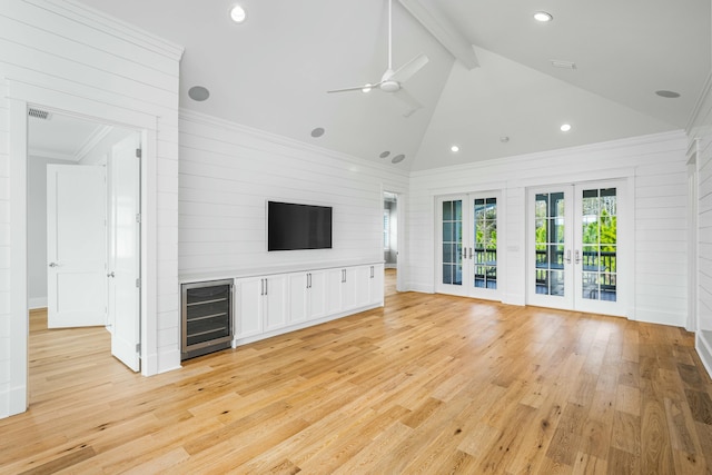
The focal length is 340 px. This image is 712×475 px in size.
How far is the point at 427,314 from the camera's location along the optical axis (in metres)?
5.80

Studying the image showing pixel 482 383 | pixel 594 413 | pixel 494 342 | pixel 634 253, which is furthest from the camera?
pixel 634 253

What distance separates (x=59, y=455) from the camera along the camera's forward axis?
2.12m

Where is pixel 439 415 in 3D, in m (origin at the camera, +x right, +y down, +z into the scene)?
(0.64, 1.35, 2.59)

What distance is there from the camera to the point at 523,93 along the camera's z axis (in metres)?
5.30

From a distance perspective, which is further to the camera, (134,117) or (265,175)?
(265,175)

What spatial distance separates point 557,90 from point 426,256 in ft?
13.2

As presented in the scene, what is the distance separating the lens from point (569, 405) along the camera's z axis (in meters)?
2.75

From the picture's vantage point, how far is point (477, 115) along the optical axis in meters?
5.99

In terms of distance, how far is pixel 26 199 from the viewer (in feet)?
8.63

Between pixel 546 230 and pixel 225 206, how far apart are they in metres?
5.56

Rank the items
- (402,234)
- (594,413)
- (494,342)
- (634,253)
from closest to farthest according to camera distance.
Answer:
1. (594,413)
2. (494,342)
3. (634,253)
4. (402,234)

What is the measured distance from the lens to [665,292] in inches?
201

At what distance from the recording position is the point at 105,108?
2967mm

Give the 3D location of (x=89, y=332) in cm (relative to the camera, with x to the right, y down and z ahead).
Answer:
(-367, 130, 470)

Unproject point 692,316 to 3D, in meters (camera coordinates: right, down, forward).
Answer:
(4.67, 1.10, 4.73)

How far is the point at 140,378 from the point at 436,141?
20.1 ft

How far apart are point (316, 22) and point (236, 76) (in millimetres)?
1082

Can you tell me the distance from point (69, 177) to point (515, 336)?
6583mm

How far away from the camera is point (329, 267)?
5309 mm

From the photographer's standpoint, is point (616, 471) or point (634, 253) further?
point (634, 253)

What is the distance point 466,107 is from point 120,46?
4.97 metres

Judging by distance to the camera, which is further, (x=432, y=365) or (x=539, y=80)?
(x=539, y=80)
